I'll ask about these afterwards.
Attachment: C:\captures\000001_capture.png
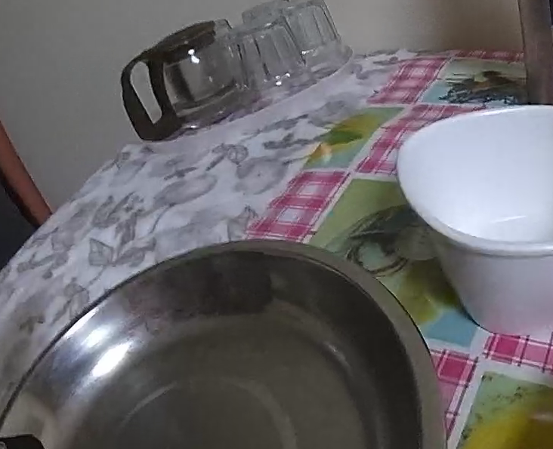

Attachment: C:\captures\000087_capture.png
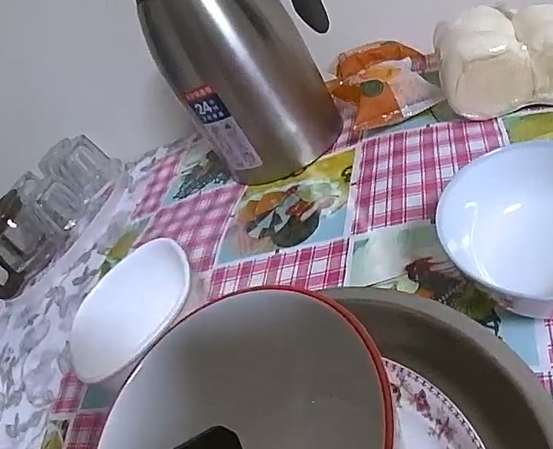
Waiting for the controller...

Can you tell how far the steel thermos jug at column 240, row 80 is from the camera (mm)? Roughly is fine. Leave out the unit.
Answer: 385
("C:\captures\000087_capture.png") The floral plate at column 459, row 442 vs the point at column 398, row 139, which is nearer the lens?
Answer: floral plate at column 459, row 442
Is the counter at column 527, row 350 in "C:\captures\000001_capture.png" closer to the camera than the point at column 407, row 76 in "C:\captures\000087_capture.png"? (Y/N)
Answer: Y
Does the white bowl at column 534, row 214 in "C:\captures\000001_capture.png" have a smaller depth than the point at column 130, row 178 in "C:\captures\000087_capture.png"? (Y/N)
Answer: Y
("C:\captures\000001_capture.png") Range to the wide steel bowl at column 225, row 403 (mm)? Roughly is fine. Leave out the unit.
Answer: 194
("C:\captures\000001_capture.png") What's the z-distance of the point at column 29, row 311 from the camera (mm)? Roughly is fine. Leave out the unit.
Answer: 363
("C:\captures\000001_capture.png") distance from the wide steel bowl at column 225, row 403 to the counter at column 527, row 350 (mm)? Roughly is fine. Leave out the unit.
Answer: 134
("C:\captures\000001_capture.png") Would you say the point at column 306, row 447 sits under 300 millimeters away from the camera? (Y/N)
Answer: Y
